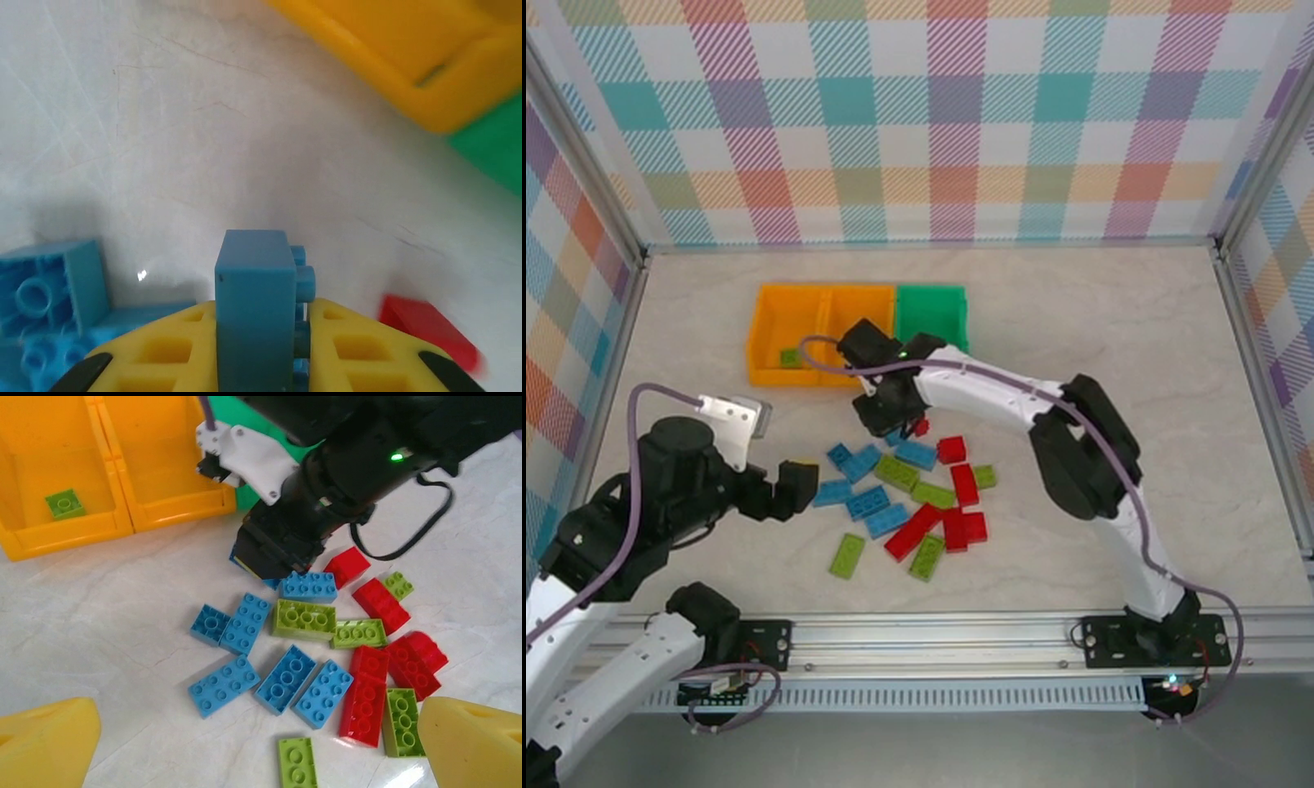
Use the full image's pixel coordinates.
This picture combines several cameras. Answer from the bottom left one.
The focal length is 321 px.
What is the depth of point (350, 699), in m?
0.317
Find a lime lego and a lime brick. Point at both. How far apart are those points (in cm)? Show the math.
Lime lego: pixel (63, 502), depth ≈ 35.2 cm
Lime brick: pixel (297, 764), depth ≈ 28.8 cm
Gap across the image ≈ 35.8 cm
Depth gap = 35.2 − 28.8 = 6.4 cm
Total distance = √(gap across the image² + depth gap²) = √(35.8² + 6.4²) = 36.4 cm
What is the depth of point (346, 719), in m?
0.309
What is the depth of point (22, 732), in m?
0.069
